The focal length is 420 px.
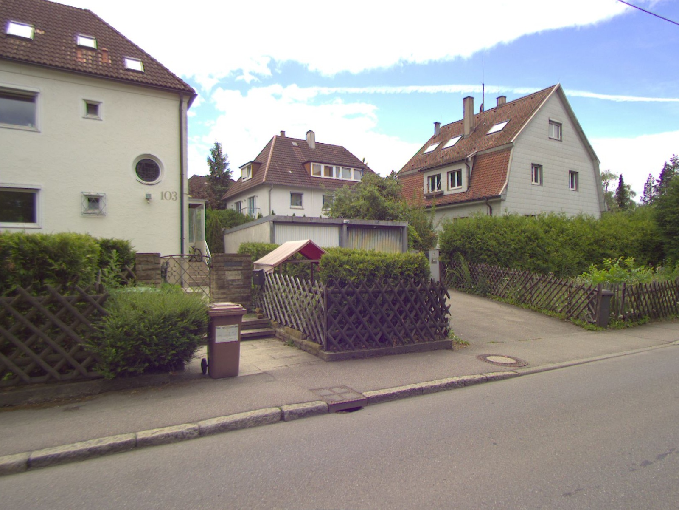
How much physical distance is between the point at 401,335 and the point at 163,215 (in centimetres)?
1051

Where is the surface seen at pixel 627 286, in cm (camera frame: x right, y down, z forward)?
(722, 75, 1060)

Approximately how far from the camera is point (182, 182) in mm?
14794

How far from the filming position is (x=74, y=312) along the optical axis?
4576 millimetres

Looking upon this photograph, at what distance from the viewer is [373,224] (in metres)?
17.6

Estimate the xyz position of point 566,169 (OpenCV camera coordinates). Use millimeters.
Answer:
(14900, -5395, 27720)

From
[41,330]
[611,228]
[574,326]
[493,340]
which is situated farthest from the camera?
[611,228]

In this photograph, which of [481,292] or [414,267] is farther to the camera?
[481,292]

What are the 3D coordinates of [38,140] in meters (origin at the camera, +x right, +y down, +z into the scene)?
(-9.17, -3.36, 12.61)

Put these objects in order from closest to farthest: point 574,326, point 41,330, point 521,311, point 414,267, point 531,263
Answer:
point 41,330 → point 414,267 → point 574,326 → point 521,311 → point 531,263

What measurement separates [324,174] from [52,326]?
105 ft

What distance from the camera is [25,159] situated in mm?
12436

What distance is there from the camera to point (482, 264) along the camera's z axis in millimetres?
14378

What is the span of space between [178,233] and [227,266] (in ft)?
22.0

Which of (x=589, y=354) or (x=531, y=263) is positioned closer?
(x=589, y=354)

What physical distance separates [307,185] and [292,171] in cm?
164

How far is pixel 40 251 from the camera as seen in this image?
184 inches

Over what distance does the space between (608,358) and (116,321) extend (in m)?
7.62

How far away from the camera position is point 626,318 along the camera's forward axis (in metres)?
10.7

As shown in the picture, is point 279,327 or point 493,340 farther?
point 493,340

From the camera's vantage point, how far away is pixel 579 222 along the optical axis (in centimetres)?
1755

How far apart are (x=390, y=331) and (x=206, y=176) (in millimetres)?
39312

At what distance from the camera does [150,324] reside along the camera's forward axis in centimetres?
482
